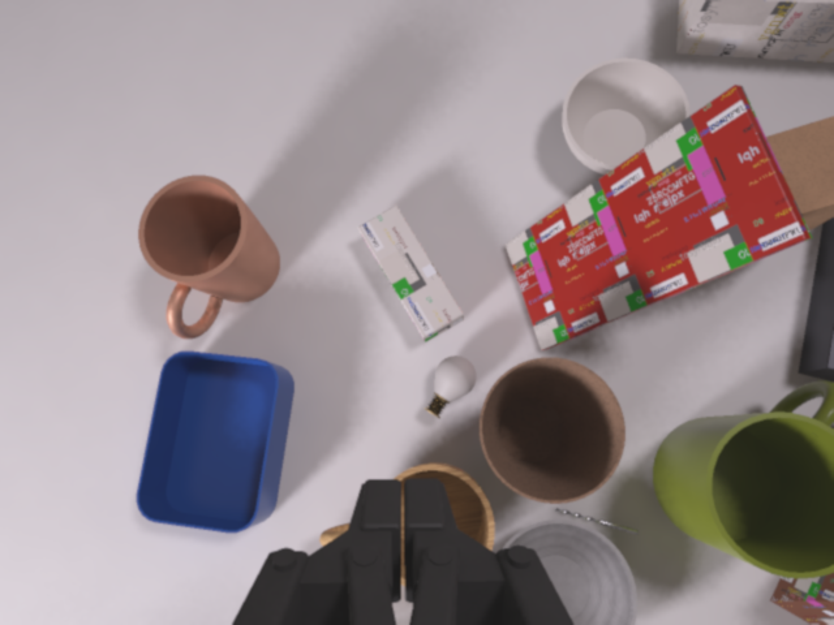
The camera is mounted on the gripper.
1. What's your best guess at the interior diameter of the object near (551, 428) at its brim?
74 mm.
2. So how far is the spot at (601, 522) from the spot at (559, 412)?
80 mm.
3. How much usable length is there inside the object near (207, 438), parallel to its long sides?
114 mm.
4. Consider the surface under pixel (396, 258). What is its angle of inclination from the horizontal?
0°.
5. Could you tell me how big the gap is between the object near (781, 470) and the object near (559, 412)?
50 mm.
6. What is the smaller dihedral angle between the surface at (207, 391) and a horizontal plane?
0°.
